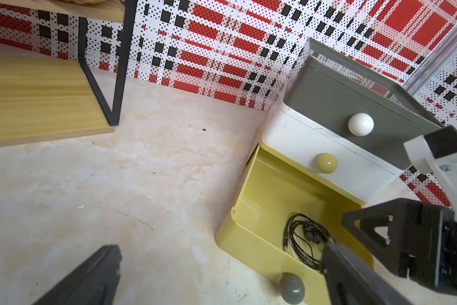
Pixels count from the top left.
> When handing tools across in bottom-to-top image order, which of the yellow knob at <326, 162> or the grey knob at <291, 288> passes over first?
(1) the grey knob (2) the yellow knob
1
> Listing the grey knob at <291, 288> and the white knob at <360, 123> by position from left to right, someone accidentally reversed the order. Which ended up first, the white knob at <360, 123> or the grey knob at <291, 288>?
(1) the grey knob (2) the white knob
2
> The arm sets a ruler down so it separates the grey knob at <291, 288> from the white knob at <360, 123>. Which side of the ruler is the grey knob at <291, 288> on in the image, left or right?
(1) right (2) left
2
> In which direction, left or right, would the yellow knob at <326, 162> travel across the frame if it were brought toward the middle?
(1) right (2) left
2
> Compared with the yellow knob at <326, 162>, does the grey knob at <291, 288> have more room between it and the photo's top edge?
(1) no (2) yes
2
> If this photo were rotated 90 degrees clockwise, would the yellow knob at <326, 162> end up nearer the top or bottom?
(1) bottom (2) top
1
